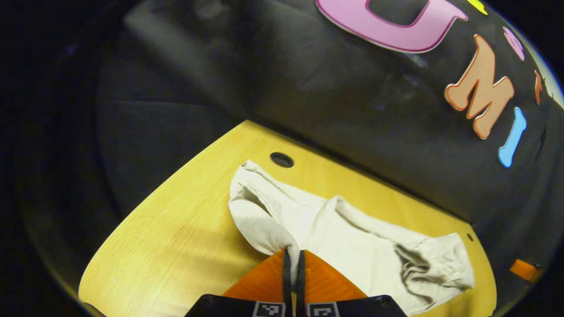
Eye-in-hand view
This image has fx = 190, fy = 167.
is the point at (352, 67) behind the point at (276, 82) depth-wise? No
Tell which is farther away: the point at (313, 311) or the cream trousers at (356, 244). cream trousers at (356, 244)
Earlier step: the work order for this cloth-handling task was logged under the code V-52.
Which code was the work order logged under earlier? The work order was logged under the code V-52.
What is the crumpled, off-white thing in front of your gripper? It is a piece of cloth, possibly a garment.
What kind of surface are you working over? I'm working over a light yellow tabletop with a wood-grain look.
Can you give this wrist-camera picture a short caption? Gripper over crumpled white cloth on table
